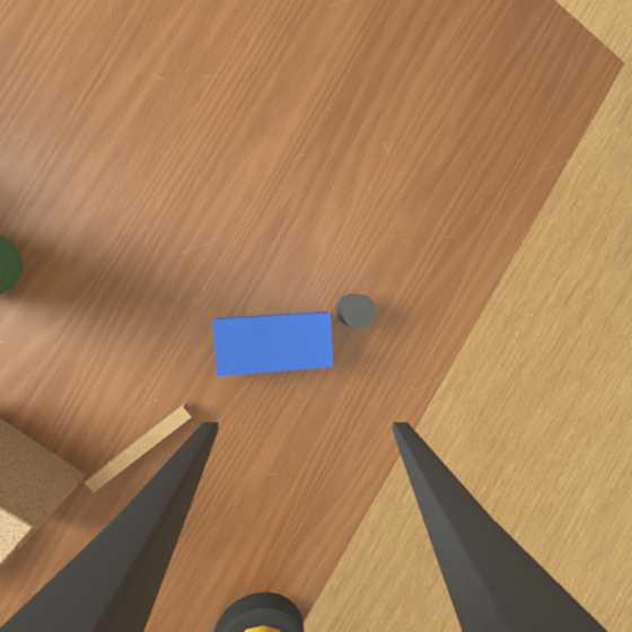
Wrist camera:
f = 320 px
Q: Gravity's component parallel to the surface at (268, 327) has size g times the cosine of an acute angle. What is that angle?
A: 90 degrees
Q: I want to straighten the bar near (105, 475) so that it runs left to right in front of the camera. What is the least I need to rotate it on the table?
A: 37 degrees
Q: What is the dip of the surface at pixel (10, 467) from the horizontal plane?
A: 90 degrees
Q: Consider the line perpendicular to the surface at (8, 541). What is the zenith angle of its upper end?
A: 0 degrees
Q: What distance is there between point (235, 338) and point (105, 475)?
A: 6.6 in
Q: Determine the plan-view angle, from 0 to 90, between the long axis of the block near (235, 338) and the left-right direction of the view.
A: 3 degrees
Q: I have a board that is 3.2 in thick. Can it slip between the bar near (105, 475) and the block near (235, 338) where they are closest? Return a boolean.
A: False
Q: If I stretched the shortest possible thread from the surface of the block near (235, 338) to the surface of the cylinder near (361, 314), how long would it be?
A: 0.4 in
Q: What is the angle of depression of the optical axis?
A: 81 degrees
